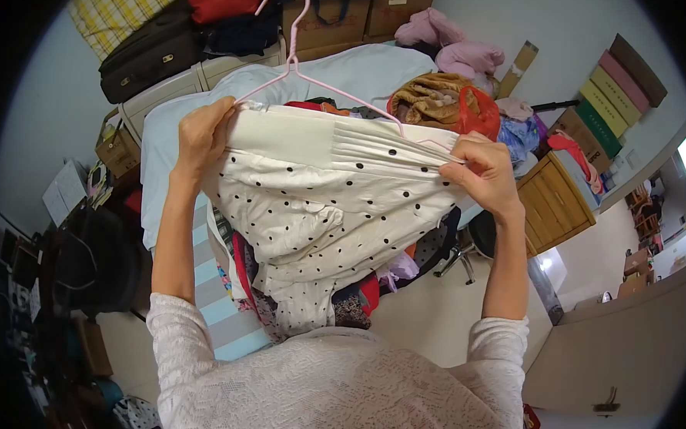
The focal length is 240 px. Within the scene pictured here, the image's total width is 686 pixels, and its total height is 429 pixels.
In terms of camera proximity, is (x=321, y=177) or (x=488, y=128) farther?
(x=488, y=128)

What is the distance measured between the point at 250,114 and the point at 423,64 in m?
1.13

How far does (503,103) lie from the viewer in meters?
1.03

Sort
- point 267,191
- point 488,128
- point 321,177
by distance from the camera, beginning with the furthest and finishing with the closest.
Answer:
point 488,128
point 267,191
point 321,177

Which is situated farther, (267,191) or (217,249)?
(217,249)

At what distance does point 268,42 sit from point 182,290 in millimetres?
1088

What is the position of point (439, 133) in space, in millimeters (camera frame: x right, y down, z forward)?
(115, -99, 257)

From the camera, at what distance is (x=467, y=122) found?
751 mm

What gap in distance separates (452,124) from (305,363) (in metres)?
0.85

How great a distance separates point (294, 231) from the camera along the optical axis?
1.325 ft

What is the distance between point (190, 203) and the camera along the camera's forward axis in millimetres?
278

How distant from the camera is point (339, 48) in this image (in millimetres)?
1100

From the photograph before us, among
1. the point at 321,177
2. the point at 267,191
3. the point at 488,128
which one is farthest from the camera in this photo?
the point at 488,128

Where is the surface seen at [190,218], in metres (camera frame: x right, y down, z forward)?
(-0.215, 0.003, 0.283)

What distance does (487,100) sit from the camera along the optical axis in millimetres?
761

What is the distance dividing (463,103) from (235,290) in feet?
3.52

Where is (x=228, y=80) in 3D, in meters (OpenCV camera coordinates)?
(-0.549, -0.646, 0.908)

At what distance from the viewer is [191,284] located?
0.29 metres

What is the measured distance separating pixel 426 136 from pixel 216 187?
322mm

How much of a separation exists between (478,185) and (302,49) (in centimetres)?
127.7

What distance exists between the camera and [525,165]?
998 mm

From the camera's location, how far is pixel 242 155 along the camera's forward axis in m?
0.29

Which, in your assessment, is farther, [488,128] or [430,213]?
[488,128]
